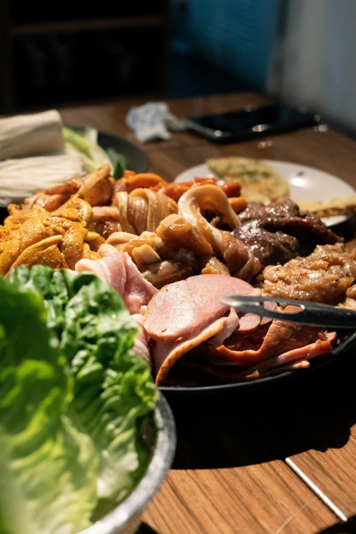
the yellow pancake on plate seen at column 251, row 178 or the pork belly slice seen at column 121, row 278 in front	pork belly slice
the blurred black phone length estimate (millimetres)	149
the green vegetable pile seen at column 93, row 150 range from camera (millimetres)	829
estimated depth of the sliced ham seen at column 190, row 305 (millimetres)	538
